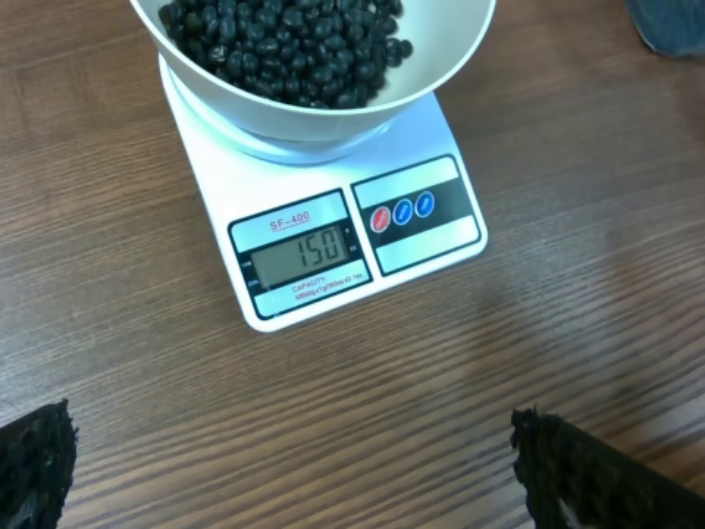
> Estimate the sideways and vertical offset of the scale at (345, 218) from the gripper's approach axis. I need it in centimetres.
Right by 2.2 cm, down by 2.1 cm.
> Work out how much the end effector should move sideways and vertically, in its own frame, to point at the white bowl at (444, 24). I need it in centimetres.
Right by 7.0 cm, up by 7.6 cm.
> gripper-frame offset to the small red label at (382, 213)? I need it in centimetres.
Right by 4.3 cm, down by 2.1 cm, forward by 18.6 cm.
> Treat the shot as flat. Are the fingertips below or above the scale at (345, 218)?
Below.
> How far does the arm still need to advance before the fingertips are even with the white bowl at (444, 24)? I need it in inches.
7.9 in.
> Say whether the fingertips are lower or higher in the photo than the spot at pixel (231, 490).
Higher.
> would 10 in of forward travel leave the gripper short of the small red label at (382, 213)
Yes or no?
No.
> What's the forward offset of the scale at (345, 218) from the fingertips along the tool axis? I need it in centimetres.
18.0 cm.
